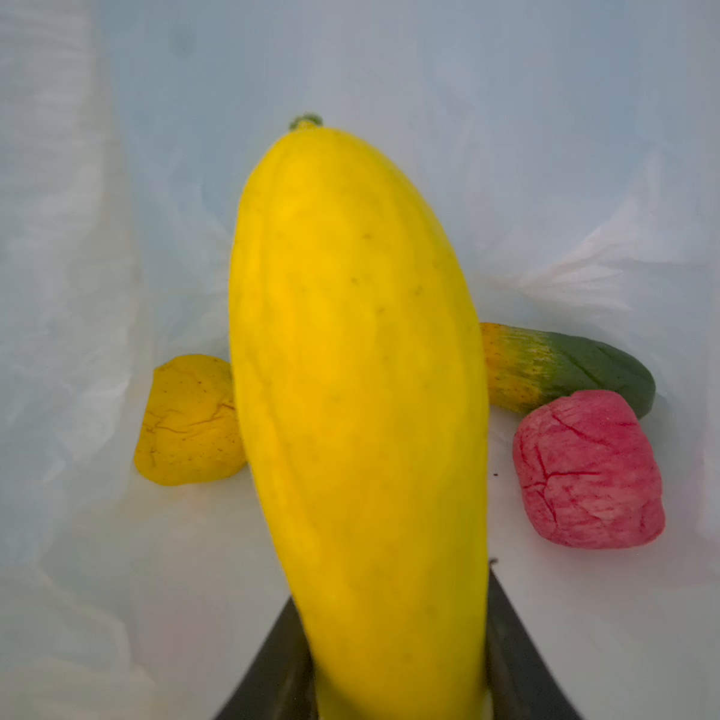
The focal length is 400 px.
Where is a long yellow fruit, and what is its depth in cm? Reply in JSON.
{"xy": [357, 374], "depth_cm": 5.9}
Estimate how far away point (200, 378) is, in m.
0.23
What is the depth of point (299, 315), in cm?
6.0
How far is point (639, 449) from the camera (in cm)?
19.6
